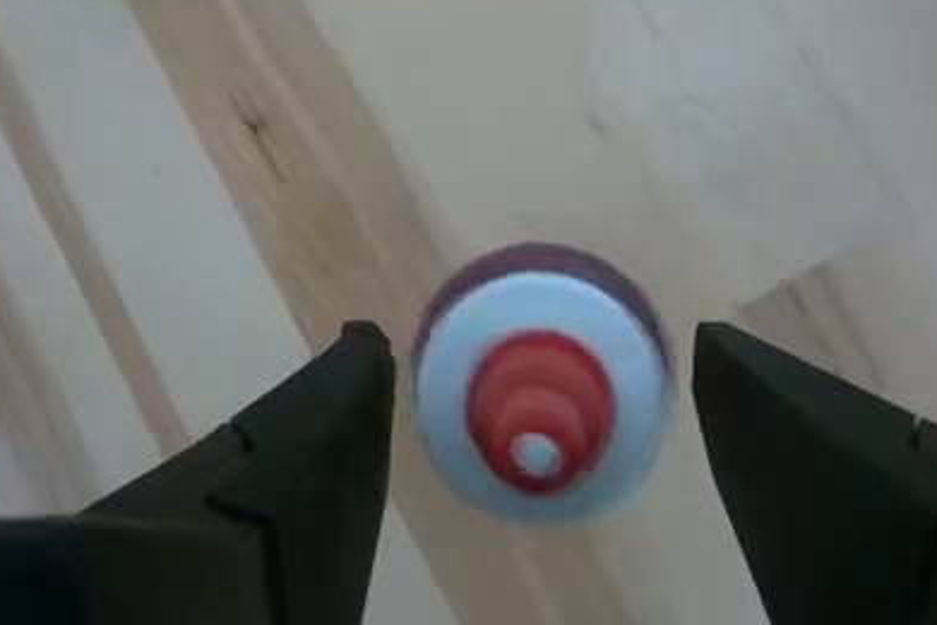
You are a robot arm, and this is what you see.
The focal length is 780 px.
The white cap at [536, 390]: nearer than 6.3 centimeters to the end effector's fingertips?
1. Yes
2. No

1. Yes

